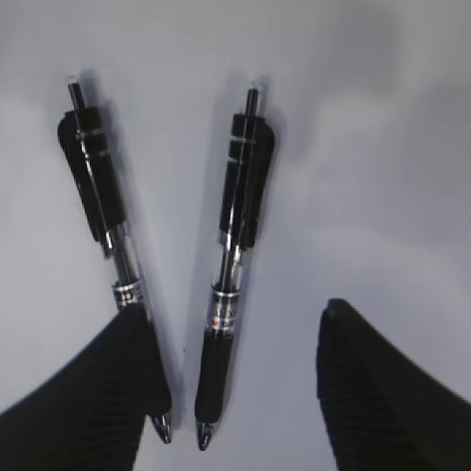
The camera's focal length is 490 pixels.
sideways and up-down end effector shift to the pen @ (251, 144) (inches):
right by 0.3; up by 1.0
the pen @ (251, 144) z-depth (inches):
6.8
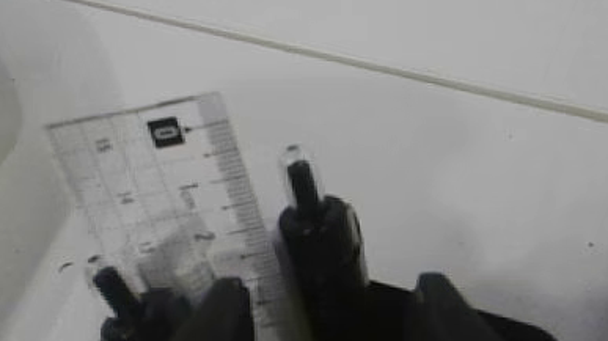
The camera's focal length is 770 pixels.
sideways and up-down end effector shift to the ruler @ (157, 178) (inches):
left by 1.0; up by 0.7
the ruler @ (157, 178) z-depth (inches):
4.8
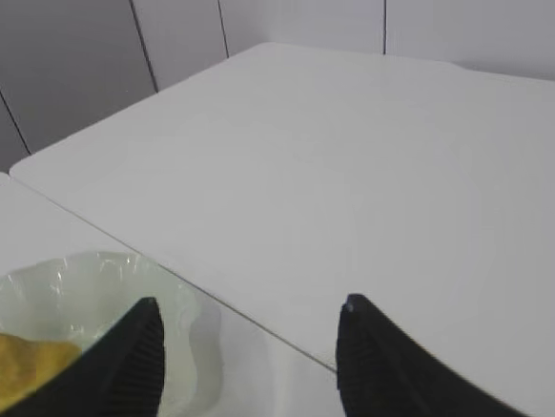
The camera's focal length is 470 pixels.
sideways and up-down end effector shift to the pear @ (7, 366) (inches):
left by 5.7; down by 5.3
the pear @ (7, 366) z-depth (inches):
11.4
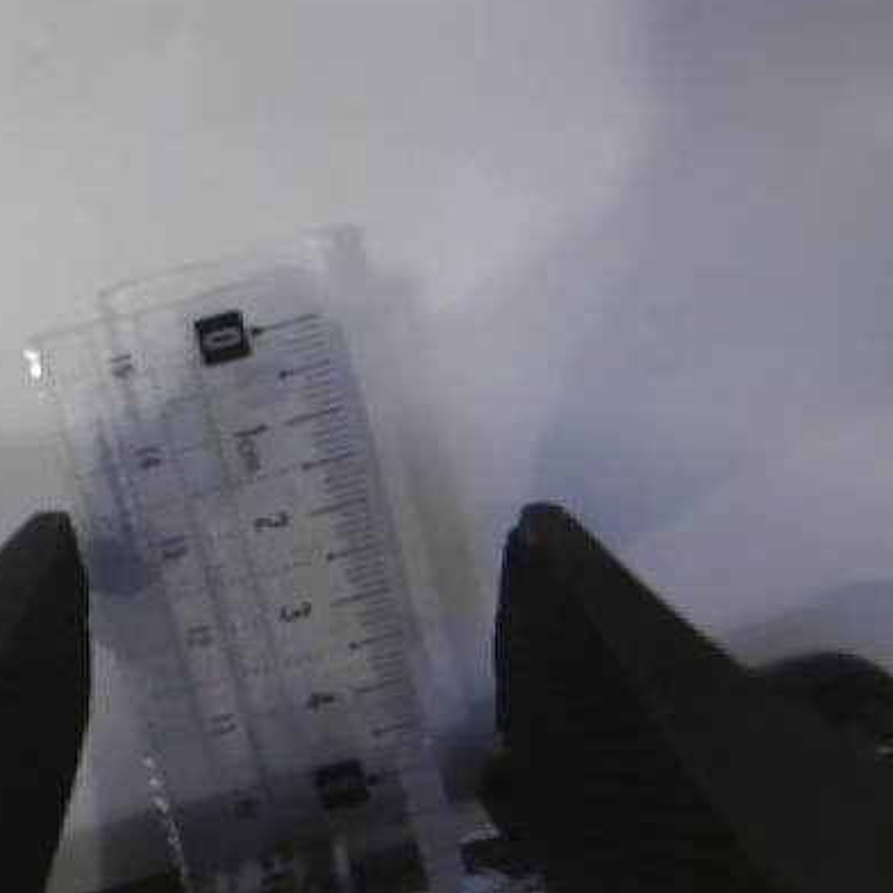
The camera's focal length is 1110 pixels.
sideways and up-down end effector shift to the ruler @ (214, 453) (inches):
left by 0.3; up by 0.2
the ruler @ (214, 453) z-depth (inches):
5.0
